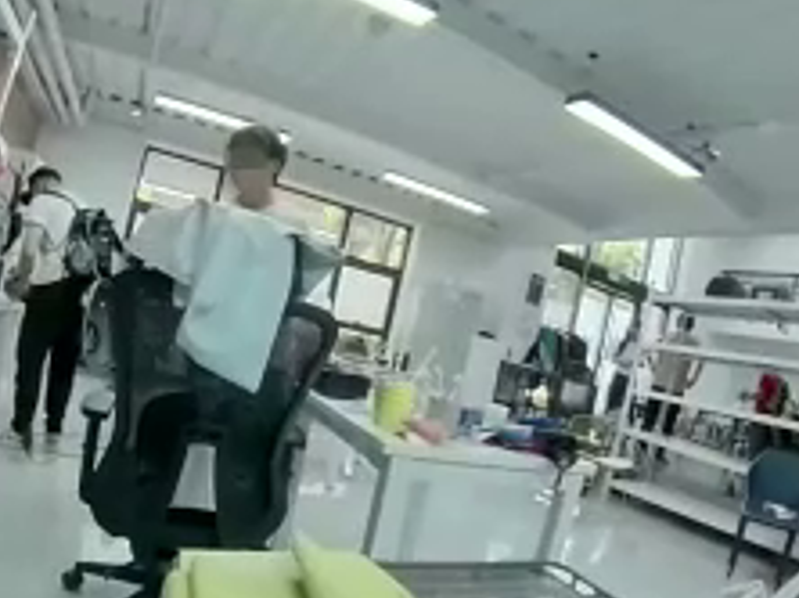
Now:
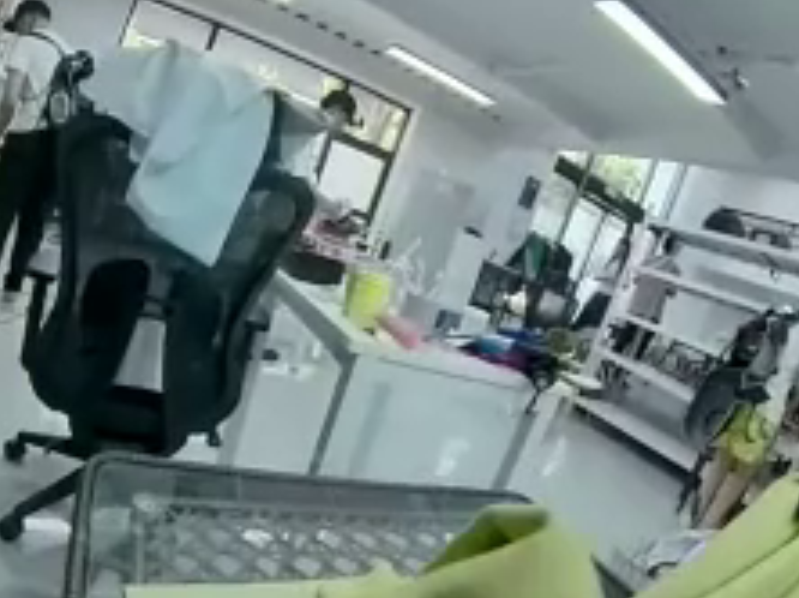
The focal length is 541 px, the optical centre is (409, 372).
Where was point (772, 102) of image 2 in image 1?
[746, 165]
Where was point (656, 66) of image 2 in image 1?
[632, 153]
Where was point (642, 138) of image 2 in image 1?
[632, 221]
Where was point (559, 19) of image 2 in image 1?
[536, 126]
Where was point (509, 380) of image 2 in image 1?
[533, 464]
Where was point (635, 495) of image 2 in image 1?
[685, 566]
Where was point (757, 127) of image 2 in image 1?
[738, 191]
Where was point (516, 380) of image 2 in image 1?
[540, 463]
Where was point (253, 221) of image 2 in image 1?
[287, 351]
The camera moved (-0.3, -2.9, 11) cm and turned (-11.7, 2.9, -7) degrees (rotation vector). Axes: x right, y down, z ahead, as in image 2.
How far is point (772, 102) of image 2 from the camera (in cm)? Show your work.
Same point in image 1: (746, 165)
Lens distortion: too large to triangulate
Estimated depth ≈ 313.7 cm
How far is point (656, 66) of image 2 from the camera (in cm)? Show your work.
Same point in image 1: (632, 153)
Lens distortion: too large to triangulate
Estimated depth ≈ 342.1 cm
